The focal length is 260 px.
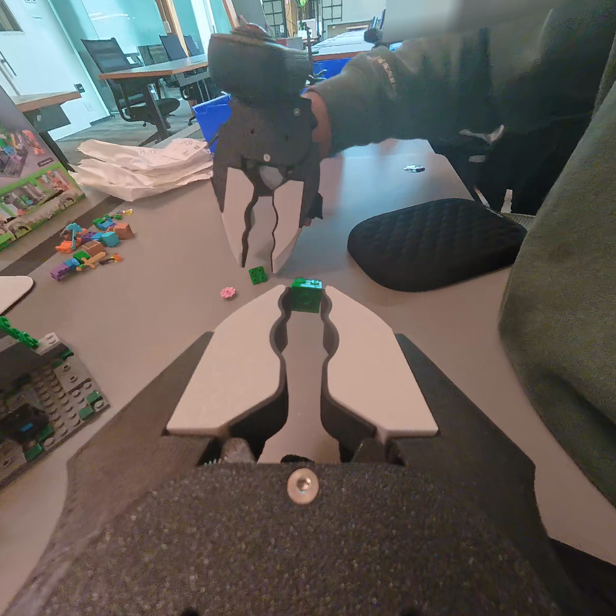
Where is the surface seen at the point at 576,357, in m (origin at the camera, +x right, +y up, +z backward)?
(0.153, -0.028, -0.147)

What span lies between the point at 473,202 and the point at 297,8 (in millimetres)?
6709

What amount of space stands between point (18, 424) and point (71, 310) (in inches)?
5.48

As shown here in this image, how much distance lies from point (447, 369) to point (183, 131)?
1.052 metres

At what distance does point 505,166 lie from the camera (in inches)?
32.44

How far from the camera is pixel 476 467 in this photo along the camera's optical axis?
0.056 m

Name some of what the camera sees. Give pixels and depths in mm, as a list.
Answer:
- small green brick assembly (306,296): 136 mm

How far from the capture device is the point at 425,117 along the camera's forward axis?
29.4 centimetres

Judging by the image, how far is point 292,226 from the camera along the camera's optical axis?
0.249 m

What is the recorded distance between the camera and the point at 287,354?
213mm

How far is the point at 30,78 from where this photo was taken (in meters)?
3.716

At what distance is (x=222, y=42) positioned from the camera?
135 millimetres

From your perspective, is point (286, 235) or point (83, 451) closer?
point (83, 451)

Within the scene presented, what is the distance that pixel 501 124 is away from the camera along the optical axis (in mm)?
305

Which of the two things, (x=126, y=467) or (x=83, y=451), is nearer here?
(x=126, y=467)

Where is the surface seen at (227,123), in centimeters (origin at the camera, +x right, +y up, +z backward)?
(-6.8, 15.6, -21.9)

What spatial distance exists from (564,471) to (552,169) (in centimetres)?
99.6

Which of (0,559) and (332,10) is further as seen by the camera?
(332,10)
